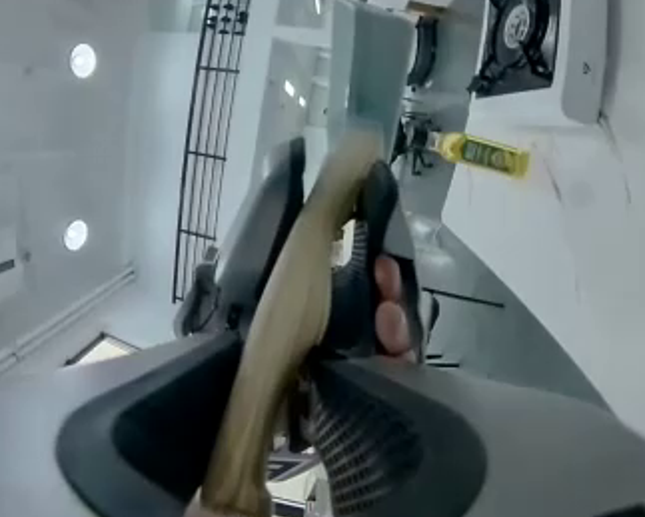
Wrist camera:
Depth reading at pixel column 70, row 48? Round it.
approx. 2.7 m
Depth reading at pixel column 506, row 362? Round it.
approx. 1.6 m
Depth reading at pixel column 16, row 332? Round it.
approx. 3.3 m
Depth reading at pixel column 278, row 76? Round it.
approx. 4.4 m
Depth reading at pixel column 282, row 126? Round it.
approx. 4.9 m
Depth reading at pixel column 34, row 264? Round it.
approx. 3.4 m
